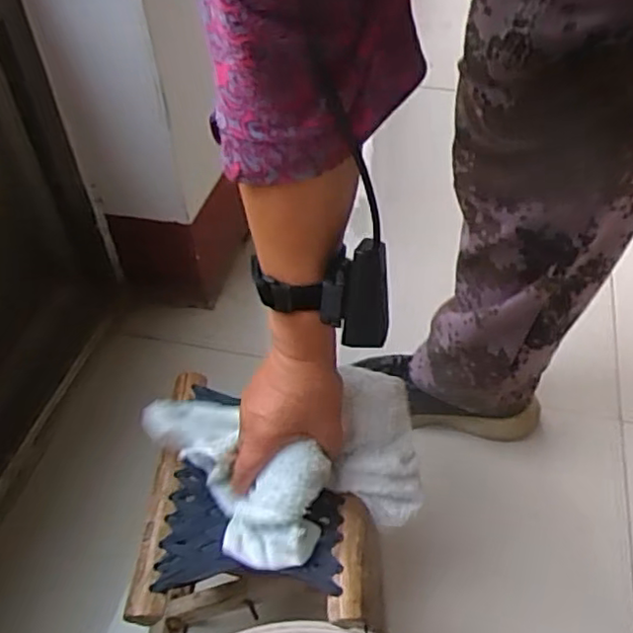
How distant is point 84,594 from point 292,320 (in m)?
0.720

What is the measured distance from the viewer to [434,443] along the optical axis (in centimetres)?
77.0

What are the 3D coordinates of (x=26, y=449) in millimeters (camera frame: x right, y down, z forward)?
(-345, 159, 782)

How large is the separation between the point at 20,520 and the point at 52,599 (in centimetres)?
18.4

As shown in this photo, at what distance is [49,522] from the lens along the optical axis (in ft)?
2.738

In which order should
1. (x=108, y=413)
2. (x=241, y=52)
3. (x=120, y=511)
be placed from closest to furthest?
1. (x=241, y=52)
2. (x=108, y=413)
3. (x=120, y=511)

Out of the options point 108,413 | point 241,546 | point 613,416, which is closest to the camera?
point 241,546

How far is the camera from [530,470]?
771 mm

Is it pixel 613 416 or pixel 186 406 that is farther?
pixel 613 416

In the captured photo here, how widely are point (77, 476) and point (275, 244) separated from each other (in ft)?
2.008

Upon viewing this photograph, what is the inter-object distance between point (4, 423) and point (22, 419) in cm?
4.3

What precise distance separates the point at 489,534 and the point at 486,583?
0.056m

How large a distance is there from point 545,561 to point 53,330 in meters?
0.666

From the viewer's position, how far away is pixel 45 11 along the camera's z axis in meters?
0.691

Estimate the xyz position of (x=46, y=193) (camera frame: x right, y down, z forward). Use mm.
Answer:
(-332, -152, 826)

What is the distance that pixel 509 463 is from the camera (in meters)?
0.776

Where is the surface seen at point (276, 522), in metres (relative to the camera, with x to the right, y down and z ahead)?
(-0.031, 0.161, 0.504)

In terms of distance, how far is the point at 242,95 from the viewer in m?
0.353

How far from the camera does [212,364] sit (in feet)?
3.660

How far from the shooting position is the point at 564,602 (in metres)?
0.663

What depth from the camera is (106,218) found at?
0.908m

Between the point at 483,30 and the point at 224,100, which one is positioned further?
the point at 483,30

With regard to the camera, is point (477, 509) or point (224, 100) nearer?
point (224, 100)
